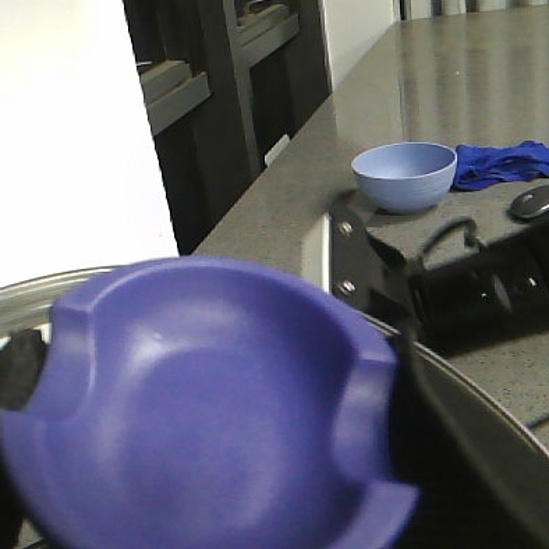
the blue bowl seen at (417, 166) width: 12.7 cm.
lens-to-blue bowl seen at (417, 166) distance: 99.9 cm.
